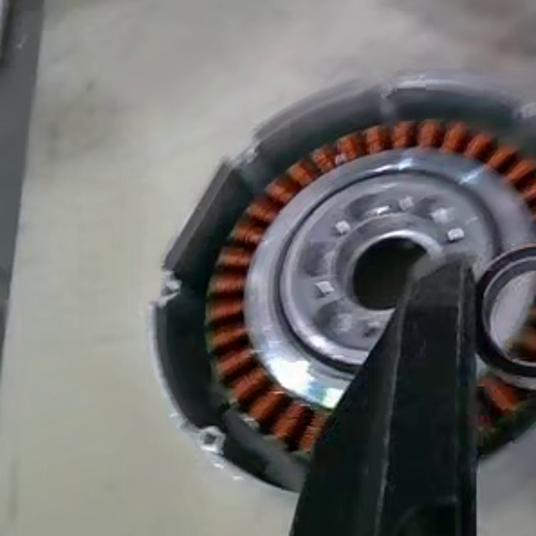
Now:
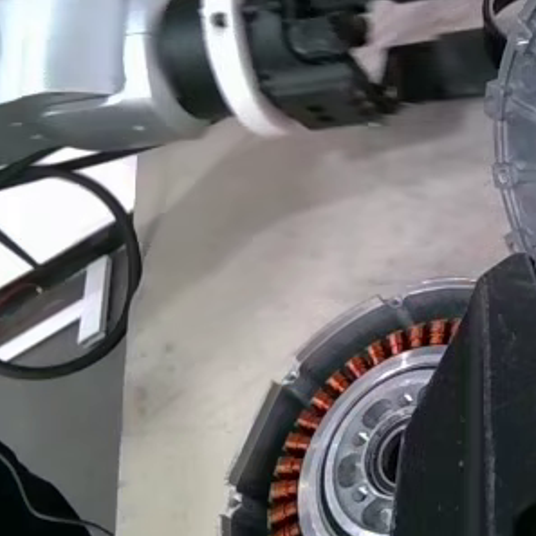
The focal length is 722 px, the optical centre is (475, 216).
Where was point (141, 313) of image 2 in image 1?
[59, 40]
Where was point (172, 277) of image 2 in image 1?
[100, 5]
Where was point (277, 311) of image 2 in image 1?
[227, 70]
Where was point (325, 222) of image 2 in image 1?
out of view
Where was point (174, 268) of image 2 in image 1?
out of view
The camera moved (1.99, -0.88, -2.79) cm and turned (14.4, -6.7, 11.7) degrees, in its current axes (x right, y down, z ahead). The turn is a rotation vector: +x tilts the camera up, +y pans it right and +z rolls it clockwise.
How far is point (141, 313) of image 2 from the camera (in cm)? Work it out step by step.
Match in image 1: (59, 40)
Lens distortion: too large to triangulate
Depth by eye ≈ 30.0 cm
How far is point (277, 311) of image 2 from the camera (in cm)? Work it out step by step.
Match in image 1: (227, 70)
Lens distortion: small
Corrected for the turn = (227, 70) rotated by (-14.4, 6.7, -11.7) degrees = (315, 297)
Parallax in x = 315 − 277 = 38 px
Pixels from centre = 315 − 475 = -160 px
Depth = (focal length × move right − pixels from centre × move ahead) / parallax = (722 × 1.99 − (-160) × (-2.79)) / 38 = (1436.78 − 446.4) / 38 = 990.38 / 38 = 26.1 cm
